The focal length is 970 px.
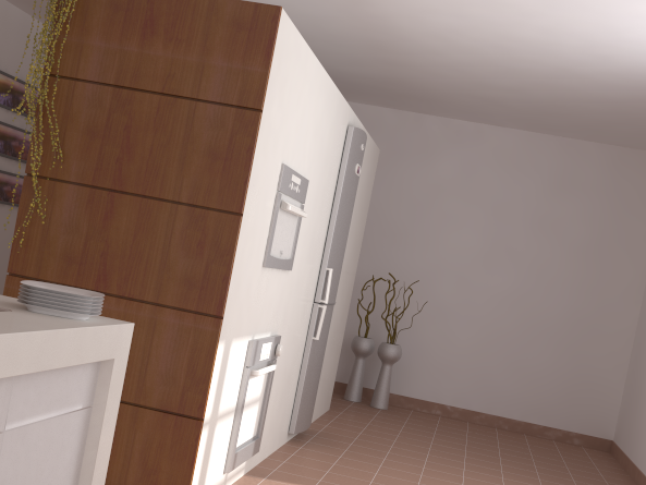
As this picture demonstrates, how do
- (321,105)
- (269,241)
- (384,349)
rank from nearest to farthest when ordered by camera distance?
(269,241), (321,105), (384,349)

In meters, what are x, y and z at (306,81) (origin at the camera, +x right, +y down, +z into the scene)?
(-0.07, -0.72, 4.38)

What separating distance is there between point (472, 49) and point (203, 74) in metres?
2.55

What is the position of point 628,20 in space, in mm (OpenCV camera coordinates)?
(1460, -1060, 4709)

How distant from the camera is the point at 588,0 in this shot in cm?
453

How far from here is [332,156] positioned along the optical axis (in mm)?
5393

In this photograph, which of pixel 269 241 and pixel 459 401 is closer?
pixel 269 241

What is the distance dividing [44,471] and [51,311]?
0.42m

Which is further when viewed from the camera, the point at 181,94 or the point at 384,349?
the point at 384,349

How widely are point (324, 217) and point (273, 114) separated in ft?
5.37

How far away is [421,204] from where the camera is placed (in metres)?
8.30

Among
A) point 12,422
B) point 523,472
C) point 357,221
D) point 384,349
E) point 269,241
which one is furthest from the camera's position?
point 384,349

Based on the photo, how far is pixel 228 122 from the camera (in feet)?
12.2

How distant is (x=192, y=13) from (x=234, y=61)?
10.0 inches

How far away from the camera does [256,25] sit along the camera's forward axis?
3.72m

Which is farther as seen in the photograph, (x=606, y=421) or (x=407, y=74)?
(x=606, y=421)

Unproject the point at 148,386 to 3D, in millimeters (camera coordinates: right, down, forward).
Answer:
(-675, 557, 3710)

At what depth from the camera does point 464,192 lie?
27.1 feet

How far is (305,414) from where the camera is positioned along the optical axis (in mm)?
5777

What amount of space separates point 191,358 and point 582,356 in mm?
5109

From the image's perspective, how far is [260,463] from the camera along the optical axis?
494cm

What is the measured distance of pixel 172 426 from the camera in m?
3.69

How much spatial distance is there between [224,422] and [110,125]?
4.27 ft
